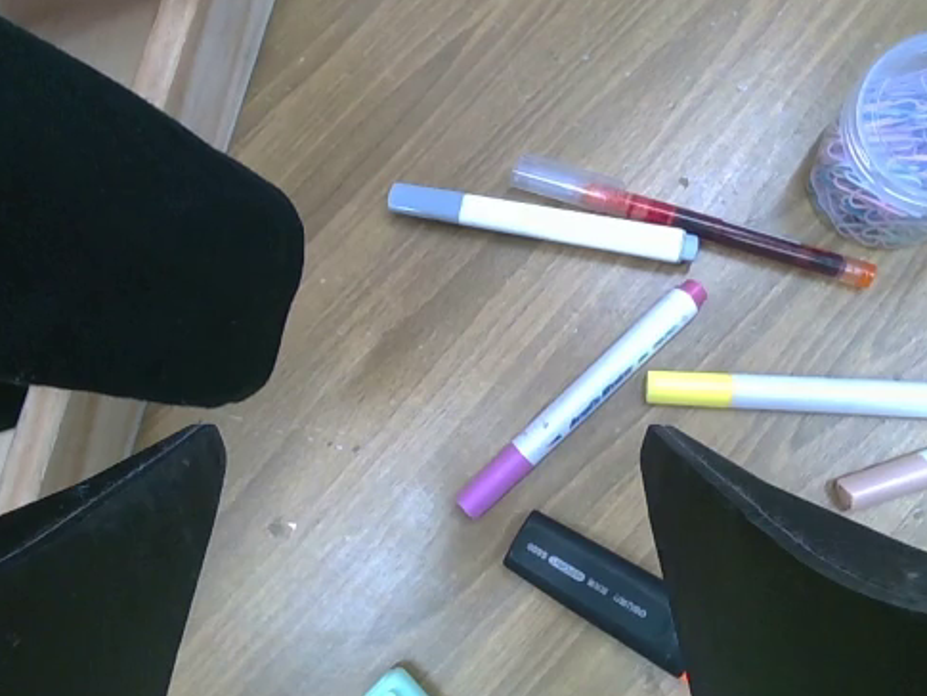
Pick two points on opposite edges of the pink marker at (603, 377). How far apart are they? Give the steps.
Physical size ≈ 12.1 cm
Edges: (463, 510), (700, 287)
Size in pixels = √((700 − 463)² + (510 − 287)²) = 325 px
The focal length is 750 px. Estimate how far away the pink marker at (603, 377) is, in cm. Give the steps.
Depth = focal length × physical size ÷ size in pixels = 750 × 12.1 ÷ 325 = 27.9 cm
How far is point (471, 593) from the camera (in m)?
0.285
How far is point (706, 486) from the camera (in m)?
0.111
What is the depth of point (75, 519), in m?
0.096
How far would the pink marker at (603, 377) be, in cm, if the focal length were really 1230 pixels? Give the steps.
Depth = focal length × physical size ÷ size in pixels = 1230 × 12.1 ÷ 325 = 45.8 cm
